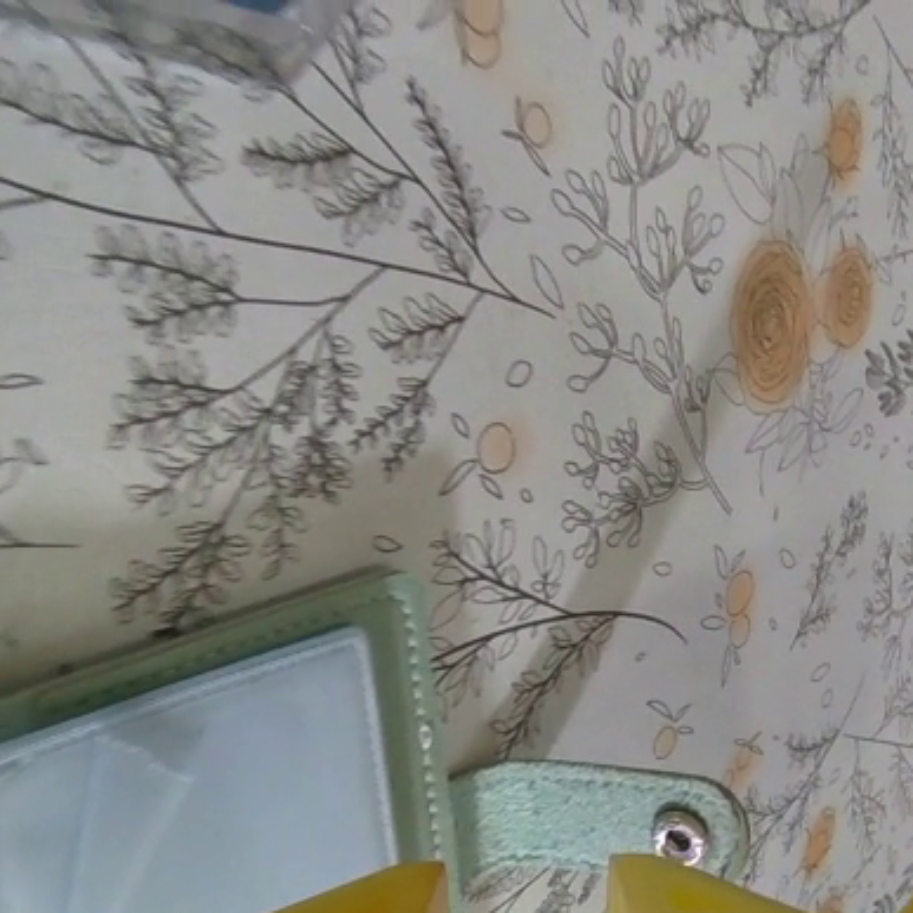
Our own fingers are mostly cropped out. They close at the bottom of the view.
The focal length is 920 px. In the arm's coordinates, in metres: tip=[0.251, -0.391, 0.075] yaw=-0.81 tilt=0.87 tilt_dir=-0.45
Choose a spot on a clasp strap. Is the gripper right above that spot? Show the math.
Clasp strap: at (565, 815)
Spot straight below the gripper: (273, 783)
Offset right in the image ~ 0.057 m
Offset up in the image ~ -0.024 m
Image right, in the arm's axes = (cos(yaw), sin(yaw)) = (cos(-0.81), sin(-0.81)) = (0.689, -0.724)
Image up, in the arm's axes = (-sin(yaw), cos(yaw)) = (0.724, 0.689)
Move = offset right * image right + offset up * image up = 0.057 * (0.689, -0.724) + (-0.024) * (0.724, 0.689) = (0.022, -0.058) m
Goal = tip + move = (0.251, -0.391) + (0.022, -0.058) = (0.273, -0.449) m
Distance to move = sqrt(0.022**2 + (-0.058)**2) = 0.062 m
Lined up (within 0.02 m)? 0.062 >= 0.02, so no
